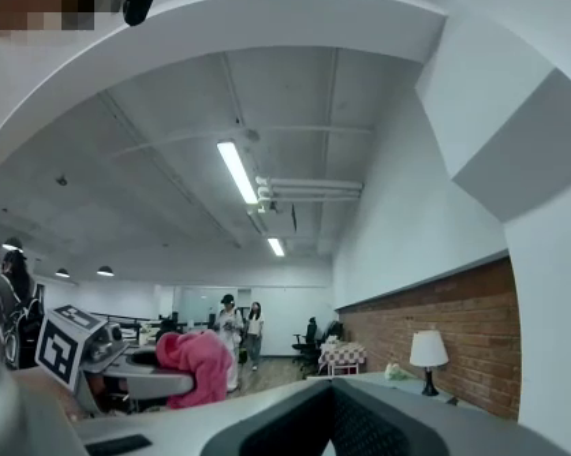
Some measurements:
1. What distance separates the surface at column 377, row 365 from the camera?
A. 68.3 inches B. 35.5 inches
A. 68.3 inches
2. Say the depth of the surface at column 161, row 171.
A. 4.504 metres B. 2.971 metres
B. 2.971 metres
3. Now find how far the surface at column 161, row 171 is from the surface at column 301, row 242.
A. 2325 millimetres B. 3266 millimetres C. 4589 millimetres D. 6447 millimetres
B. 3266 millimetres
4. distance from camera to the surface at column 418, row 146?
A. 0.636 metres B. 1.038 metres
B. 1.038 metres
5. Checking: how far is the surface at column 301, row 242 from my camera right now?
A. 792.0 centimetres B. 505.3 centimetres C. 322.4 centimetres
B. 505.3 centimetres
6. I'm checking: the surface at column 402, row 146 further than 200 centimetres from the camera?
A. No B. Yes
A. No
